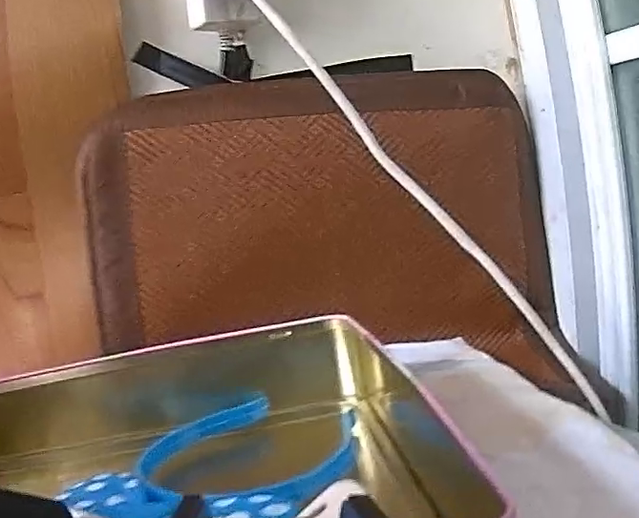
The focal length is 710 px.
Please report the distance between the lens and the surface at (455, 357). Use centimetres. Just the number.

51.0

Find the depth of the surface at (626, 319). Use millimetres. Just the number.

512

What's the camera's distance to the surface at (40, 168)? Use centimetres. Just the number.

50.5

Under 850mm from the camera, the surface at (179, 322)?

yep

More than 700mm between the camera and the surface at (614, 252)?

nope

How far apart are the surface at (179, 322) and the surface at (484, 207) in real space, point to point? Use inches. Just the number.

10.3

